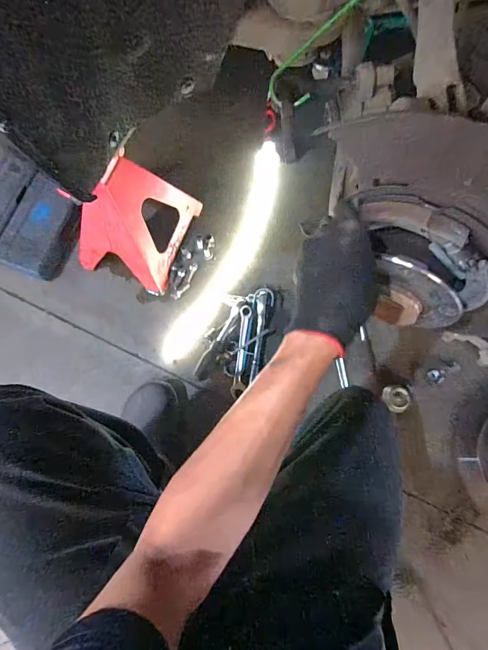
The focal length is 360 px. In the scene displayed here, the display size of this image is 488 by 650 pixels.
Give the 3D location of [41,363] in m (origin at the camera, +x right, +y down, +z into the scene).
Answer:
(-0.451, 0.085, 0.785)

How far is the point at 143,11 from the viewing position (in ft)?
1.33

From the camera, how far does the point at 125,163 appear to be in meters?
0.65

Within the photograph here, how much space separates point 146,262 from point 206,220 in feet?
0.66

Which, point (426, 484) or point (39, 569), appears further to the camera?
point (426, 484)

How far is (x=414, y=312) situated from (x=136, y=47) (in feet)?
1.45

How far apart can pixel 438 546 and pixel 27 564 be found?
0.71 m

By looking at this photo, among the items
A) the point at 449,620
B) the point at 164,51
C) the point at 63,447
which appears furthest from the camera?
the point at 449,620

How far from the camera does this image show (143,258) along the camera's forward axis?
29.80 inches

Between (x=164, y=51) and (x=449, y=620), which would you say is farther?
(x=449, y=620)

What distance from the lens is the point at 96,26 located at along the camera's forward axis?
0.39 m

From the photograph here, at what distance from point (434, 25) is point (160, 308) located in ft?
2.09

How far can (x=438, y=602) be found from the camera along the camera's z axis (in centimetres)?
67.5

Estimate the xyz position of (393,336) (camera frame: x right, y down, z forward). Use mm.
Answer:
(315, 25, 769)

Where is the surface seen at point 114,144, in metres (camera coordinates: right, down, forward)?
(-0.171, -0.237, 0.470)

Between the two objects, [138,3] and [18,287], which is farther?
[18,287]

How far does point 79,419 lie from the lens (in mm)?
360

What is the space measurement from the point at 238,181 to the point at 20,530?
2.534 ft

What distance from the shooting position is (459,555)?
664 mm

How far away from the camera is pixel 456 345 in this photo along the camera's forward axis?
29.54 inches

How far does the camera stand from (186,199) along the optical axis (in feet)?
2.69

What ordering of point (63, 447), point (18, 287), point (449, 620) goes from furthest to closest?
point (18, 287)
point (449, 620)
point (63, 447)

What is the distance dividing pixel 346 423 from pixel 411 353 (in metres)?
0.32
